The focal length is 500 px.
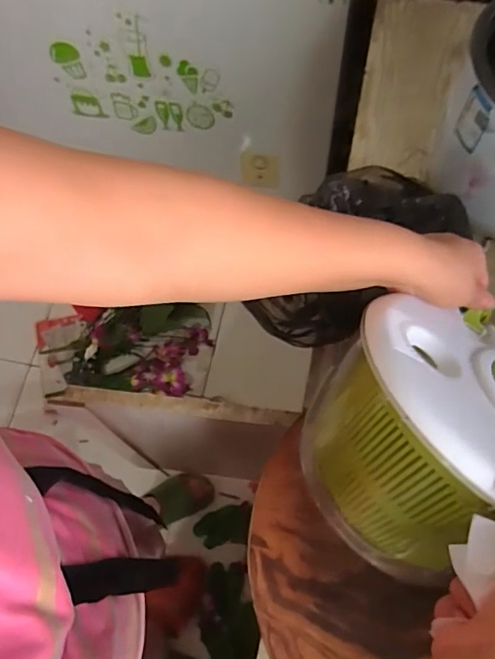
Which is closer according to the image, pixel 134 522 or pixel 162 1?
pixel 134 522

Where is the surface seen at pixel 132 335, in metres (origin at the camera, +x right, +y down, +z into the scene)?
(-0.306, 0.038, 1.330)

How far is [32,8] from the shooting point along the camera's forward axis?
1.155 meters

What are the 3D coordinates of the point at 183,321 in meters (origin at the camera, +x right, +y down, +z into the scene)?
(-0.170, 0.001, 1.328)

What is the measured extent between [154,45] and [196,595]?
120.7 cm

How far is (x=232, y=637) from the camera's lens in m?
1.075

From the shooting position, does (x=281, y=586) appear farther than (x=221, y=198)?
Yes

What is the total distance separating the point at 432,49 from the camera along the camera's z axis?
35.28 inches

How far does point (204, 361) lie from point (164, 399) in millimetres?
705

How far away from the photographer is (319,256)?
371mm

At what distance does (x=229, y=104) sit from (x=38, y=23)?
42.6cm

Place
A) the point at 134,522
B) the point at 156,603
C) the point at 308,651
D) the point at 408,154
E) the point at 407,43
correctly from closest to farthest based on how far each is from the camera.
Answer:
the point at 308,651
the point at 134,522
the point at 408,154
the point at 407,43
the point at 156,603

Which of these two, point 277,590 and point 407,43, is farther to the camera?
point 407,43

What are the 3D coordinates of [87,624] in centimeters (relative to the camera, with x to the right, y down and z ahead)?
(-11.3, 21.1, 31.8)

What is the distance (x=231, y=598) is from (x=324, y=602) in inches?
30.89

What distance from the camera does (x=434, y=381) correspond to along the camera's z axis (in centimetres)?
33.5

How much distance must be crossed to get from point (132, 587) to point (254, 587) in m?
0.132

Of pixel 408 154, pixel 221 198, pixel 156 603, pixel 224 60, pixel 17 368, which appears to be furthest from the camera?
pixel 17 368

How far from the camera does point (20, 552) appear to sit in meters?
0.231

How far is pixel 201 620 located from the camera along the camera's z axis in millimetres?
1039

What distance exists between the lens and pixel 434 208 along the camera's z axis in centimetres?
61.3

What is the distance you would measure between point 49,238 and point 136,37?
1062mm

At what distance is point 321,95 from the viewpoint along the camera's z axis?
1.192 m
